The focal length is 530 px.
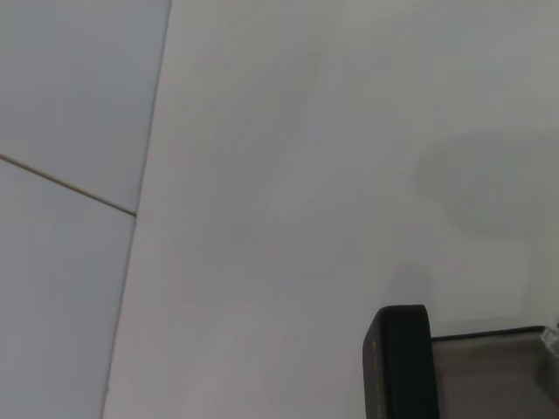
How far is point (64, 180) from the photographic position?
1.271ft

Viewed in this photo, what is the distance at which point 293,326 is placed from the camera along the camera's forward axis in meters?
0.303

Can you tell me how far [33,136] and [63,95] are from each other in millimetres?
45

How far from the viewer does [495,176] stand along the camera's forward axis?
26.1 centimetres

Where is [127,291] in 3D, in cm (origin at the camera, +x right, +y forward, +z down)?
(-11.1, 40.6, 6.1)

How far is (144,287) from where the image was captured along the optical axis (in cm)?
39.7

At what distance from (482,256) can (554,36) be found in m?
0.118

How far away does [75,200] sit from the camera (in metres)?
0.391

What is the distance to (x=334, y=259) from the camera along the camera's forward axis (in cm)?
30.1

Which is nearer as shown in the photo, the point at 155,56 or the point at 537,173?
the point at 537,173

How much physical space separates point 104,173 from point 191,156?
0.225 feet

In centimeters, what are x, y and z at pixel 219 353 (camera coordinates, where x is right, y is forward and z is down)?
(-3.3, 33.0, 8.8)

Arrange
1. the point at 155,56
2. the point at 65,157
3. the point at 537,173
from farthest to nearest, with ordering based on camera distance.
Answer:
the point at 155,56
the point at 65,157
the point at 537,173

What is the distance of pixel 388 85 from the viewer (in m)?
0.322

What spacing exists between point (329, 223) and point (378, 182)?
0.123 ft

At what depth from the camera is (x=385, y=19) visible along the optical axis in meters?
0.343

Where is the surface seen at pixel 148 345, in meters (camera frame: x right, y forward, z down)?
(-0.087, 0.373, 0.093)

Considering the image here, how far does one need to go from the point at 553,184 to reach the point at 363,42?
0.521 feet

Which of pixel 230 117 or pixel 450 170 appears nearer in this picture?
pixel 450 170

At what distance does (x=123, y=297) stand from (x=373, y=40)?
257 mm

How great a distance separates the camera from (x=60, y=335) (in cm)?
36.2

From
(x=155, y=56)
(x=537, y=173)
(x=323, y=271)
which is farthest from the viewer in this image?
(x=155, y=56)

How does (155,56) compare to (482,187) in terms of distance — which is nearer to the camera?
(482,187)
